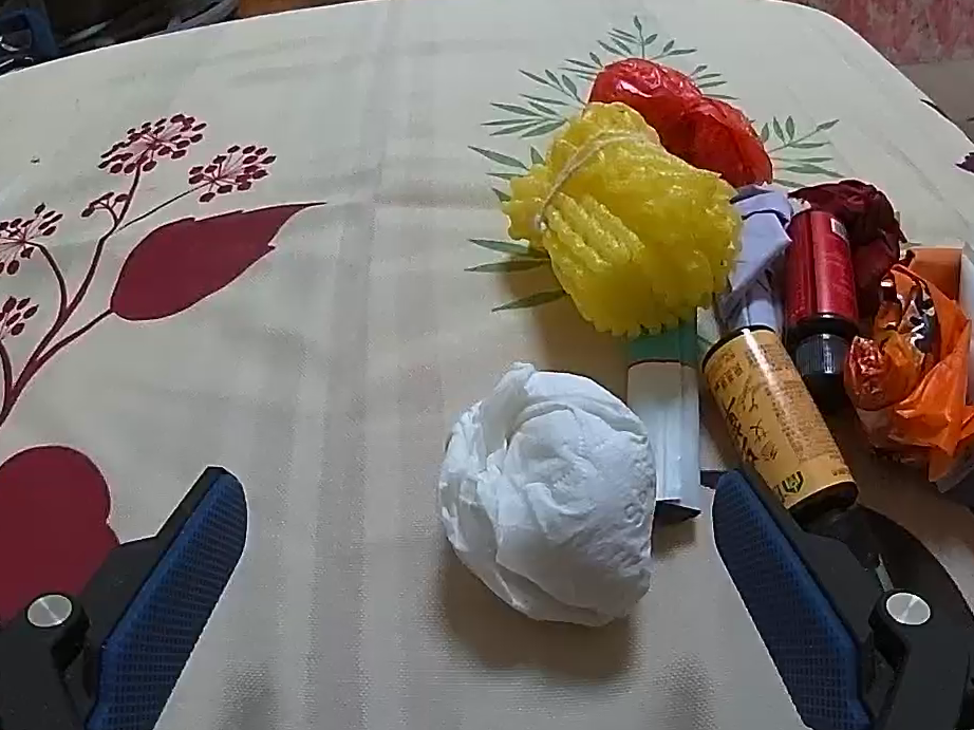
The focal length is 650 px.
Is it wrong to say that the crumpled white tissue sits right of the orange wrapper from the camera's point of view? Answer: yes
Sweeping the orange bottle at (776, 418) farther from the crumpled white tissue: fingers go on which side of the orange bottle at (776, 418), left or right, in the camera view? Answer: left
